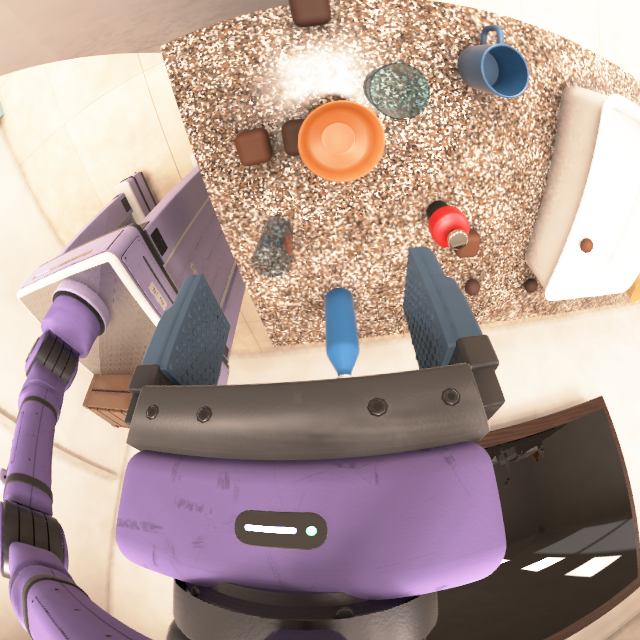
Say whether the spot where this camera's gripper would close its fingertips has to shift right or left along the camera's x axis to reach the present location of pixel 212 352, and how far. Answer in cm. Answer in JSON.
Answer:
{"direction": "left", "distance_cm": 4.4}

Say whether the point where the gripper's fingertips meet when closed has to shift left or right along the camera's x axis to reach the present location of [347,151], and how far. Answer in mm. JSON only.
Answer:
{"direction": "right", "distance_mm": 44}

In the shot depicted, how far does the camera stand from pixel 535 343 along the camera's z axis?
198.6cm

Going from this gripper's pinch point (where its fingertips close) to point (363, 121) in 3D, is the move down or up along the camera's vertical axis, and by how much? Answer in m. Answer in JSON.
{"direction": "up", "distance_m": 0.250}

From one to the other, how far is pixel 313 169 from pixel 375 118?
10.7 cm

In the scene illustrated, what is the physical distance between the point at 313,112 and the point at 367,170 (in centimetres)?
10.8

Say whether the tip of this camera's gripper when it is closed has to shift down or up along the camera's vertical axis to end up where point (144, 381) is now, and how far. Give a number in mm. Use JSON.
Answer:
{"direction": "down", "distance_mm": 35}

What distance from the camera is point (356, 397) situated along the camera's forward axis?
0.064 m

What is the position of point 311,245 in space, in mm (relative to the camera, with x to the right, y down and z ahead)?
(-18, -159, 587)

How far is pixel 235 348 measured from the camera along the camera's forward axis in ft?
7.744

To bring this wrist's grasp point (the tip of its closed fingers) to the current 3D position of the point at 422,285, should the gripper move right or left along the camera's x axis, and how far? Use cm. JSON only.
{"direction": "right", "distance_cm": 4.3}

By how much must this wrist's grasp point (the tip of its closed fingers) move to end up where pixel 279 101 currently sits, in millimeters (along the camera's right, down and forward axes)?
(-60, -342, 230)

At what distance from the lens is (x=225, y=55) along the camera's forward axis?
0.945ft

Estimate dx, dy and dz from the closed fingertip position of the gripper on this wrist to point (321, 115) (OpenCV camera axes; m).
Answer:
(0.008, -0.250, 0.168)

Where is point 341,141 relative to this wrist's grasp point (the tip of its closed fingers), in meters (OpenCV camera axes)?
(0.035, -0.232, 0.204)

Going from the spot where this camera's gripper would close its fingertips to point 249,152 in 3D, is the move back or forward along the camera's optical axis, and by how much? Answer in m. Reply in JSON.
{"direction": "forward", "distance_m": 0.260}

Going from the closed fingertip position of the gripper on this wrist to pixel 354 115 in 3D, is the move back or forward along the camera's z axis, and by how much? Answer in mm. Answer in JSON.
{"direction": "forward", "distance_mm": 172}

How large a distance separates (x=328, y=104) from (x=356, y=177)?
10.9 centimetres

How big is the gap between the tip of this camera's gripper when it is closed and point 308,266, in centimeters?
51.1

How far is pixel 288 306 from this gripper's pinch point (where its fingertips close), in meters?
0.602
